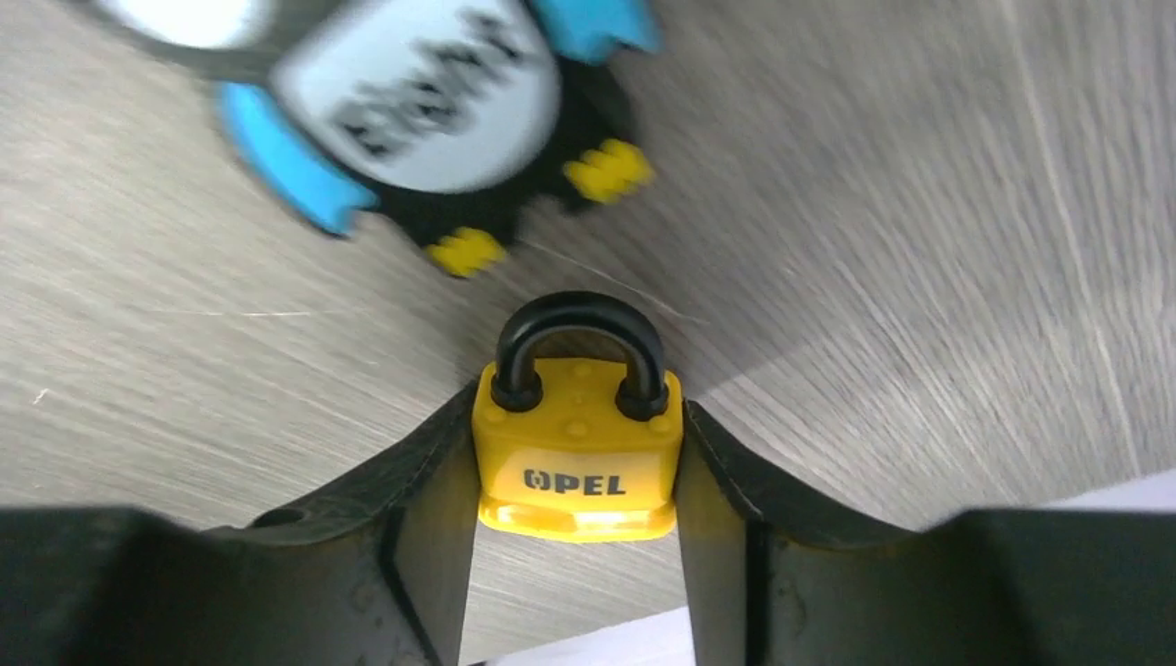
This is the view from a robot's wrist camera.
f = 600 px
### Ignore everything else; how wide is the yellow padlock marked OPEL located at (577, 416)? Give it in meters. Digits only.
0.043

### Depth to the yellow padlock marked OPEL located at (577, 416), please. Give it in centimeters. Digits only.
12.4

